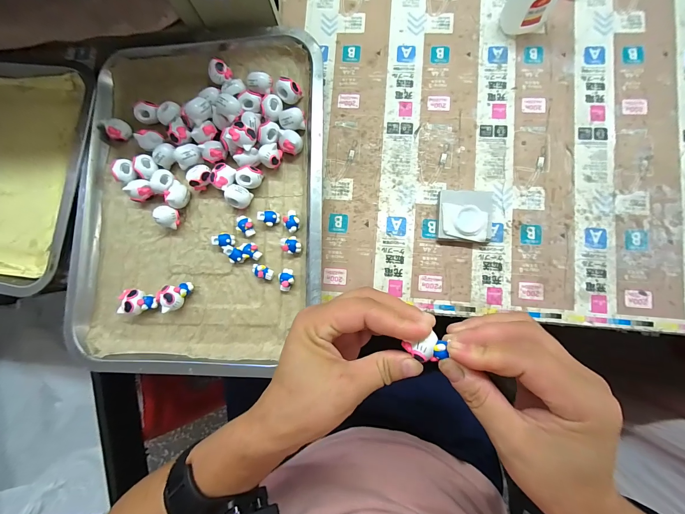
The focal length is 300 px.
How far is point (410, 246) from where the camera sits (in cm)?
29.9

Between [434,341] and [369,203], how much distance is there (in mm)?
162

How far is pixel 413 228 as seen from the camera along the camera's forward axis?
301 mm

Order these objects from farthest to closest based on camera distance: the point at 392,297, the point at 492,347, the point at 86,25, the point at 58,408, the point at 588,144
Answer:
the point at 58,408
the point at 86,25
the point at 588,144
the point at 392,297
the point at 492,347

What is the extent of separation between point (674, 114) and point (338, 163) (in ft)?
1.099

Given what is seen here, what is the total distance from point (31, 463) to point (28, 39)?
73.1 cm

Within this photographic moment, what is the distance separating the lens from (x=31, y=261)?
335 mm

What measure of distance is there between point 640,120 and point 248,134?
38.8 centimetres

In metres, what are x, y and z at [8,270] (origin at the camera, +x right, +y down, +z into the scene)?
(-0.369, 0.015, 0.328)

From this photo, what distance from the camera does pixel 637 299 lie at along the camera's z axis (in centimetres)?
28.0

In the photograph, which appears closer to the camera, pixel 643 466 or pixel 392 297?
pixel 392 297

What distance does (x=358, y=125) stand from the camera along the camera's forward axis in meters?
0.318

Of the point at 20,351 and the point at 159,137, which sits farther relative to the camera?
the point at 20,351

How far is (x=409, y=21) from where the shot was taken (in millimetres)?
324

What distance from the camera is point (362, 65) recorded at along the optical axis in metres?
0.324

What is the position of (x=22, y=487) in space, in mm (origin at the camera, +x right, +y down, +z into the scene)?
(-609, 439, 565)

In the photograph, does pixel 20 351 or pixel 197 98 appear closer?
pixel 197 98

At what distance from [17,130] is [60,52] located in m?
0.110

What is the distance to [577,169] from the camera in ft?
0.974

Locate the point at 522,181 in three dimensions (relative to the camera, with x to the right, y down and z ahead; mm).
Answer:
(182, -77, 301)

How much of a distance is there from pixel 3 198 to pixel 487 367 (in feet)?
1.708

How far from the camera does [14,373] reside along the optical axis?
59.8 cm

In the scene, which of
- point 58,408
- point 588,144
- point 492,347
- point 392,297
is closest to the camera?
point 492,347
